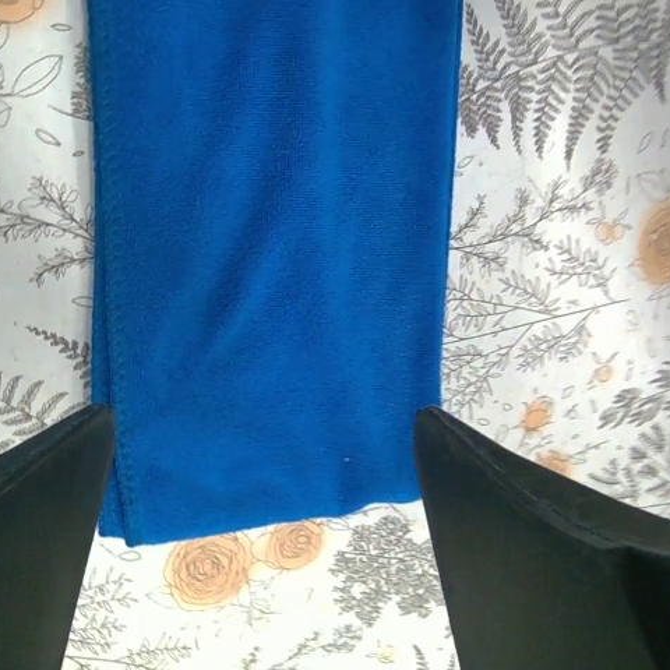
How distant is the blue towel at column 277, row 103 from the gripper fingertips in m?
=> 0.136 m
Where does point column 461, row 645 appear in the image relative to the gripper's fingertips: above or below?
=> below
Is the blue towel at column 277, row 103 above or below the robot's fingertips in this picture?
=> above
